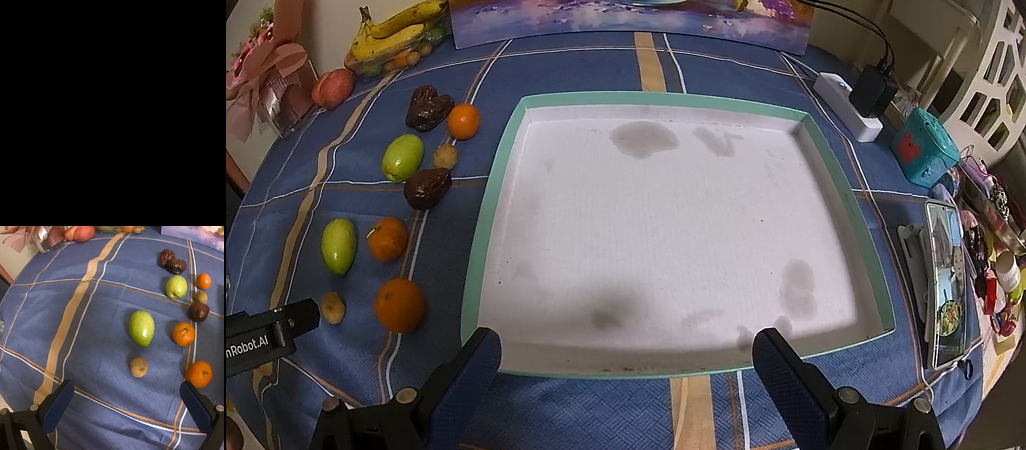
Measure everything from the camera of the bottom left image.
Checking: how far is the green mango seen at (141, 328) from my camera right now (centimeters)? 16.6 cm
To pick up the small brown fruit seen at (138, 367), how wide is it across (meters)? 0.024 m
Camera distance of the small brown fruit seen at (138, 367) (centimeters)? 16.6 cm
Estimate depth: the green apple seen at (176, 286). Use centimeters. 18.5 cm
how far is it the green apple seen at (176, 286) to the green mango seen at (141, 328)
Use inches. 3.9 in
